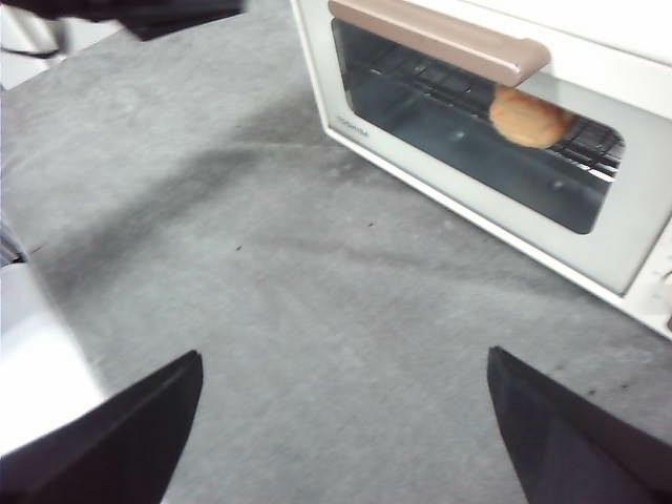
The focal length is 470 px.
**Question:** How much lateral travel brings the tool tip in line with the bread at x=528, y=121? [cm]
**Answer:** right 11.5

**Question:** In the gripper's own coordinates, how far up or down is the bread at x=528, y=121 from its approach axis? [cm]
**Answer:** up 4.0

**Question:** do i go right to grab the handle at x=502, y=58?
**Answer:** yes

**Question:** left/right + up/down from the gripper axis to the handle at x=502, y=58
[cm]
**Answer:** right 7.3, up 7.6

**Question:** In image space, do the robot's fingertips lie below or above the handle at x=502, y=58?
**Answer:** below

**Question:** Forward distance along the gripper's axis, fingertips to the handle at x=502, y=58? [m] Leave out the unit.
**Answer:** 0.136

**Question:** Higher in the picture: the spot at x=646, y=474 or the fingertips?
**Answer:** the fingertips

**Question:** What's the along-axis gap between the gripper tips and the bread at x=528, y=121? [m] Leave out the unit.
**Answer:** 0.203

